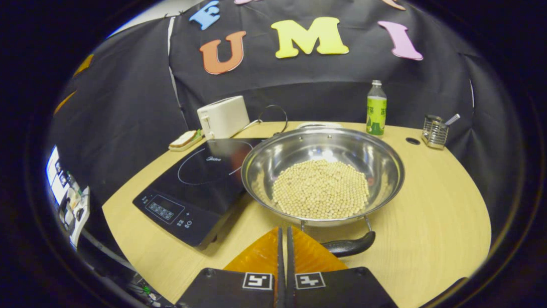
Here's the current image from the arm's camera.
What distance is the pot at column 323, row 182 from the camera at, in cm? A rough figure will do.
About 28 cm.
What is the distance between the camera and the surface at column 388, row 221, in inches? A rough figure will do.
About 7 in.
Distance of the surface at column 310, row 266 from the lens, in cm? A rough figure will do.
About 8 cm.
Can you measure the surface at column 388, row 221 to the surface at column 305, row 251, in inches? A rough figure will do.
About 7 in.
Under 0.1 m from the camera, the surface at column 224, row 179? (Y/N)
N.
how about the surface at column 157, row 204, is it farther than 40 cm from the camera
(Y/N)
N.
